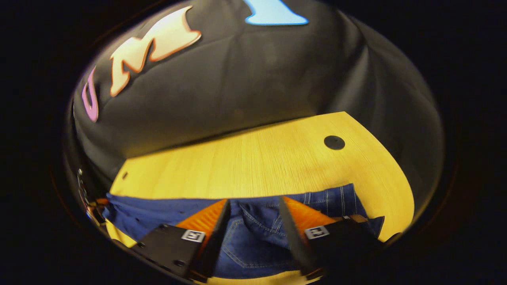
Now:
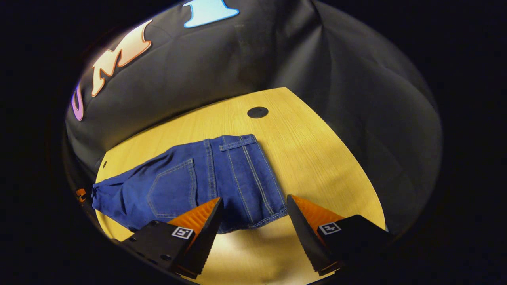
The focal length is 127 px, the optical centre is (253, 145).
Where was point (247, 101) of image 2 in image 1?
[316, 127]
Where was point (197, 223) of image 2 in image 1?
on the gripper
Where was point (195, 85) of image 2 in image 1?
[260, 100]
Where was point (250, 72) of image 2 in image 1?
[318, 93]
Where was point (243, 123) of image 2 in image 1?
[325, 155]
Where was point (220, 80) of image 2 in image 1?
[288, 98]
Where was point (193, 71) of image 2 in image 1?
[259, 82]
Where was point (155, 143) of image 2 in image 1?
[206, 168]
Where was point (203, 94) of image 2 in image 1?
[267, 111]
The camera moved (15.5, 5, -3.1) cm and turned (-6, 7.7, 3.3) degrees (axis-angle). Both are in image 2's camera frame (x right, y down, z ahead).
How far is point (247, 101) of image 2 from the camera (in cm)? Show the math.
Same point in image 1: (316, 127)
Lens distortion: too large to triangulate
Estimated depth ≈ 37.7 cm
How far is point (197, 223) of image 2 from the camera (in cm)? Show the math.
Same point in image 1: it moves with the camera, so can't triangulate
Estimated depth ≈ 8.2 cm
